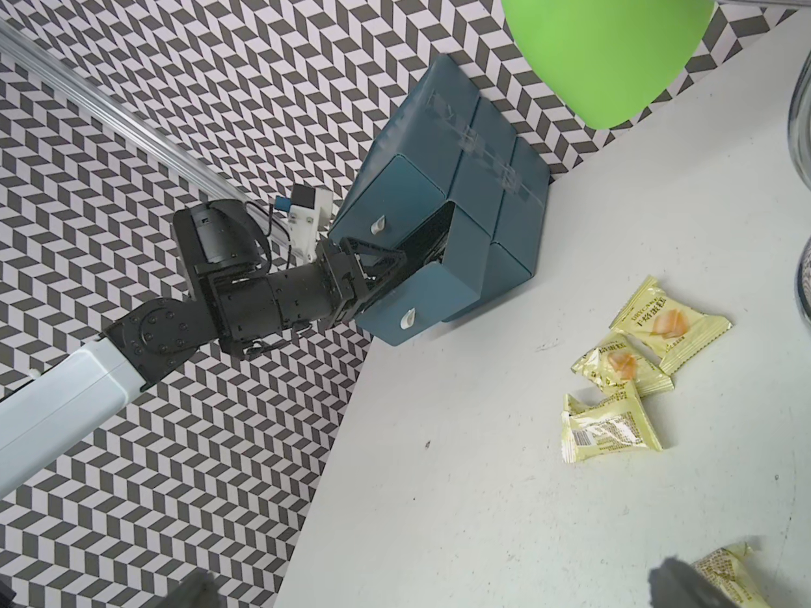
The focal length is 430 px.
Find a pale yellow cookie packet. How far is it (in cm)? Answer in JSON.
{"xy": [655, 318], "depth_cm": 34.5}
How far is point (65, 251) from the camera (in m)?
0.74
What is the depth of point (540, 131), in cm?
60.7
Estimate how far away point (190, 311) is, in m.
0.40
